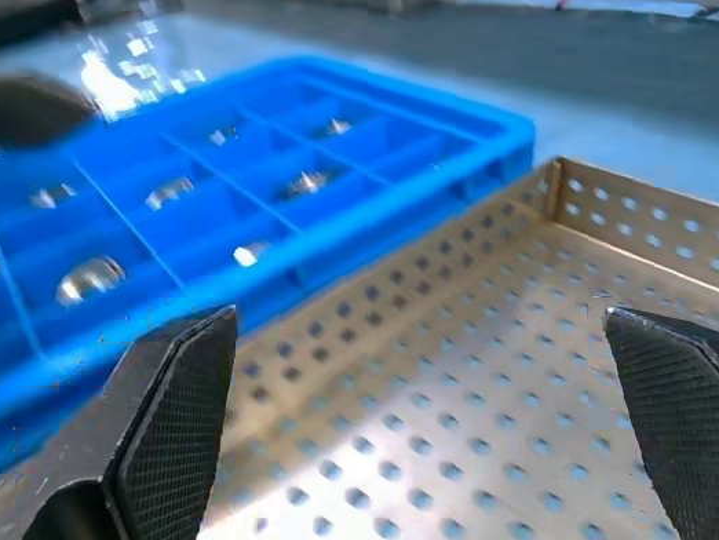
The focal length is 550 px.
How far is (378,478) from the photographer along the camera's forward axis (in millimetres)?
185

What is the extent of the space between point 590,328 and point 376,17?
0.62 m

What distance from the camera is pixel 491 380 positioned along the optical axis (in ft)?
0.70

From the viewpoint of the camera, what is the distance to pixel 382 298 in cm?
22.4

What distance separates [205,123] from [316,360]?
234mm

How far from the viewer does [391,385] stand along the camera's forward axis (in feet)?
0.71

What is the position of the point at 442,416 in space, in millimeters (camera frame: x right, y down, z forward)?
(31, 55, 202)

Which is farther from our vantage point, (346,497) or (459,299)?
(459,299)

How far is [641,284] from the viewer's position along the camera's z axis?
9.63 inches

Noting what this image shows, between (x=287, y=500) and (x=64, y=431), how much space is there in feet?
0.43

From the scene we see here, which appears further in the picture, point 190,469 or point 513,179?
point 513,179

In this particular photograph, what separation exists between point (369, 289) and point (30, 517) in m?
0.17

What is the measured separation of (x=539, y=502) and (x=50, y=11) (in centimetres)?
105.6

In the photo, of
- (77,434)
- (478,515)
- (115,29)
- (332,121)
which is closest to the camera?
(77,434)

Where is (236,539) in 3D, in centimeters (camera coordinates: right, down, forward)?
(-4.0, 8.8, 17.3)

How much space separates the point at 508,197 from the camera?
9.86 inches

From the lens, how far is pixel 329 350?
0.22 metres

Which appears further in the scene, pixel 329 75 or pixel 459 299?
pixel 329 75

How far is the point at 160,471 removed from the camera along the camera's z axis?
6.7cm

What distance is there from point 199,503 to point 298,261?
0.451 ft

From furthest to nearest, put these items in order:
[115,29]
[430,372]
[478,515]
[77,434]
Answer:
[115,29], [430,372], [478,515], [77,434]

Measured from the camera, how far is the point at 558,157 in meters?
0.27

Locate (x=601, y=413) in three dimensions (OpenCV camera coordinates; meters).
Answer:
(0.088, 0.052, 0.194)
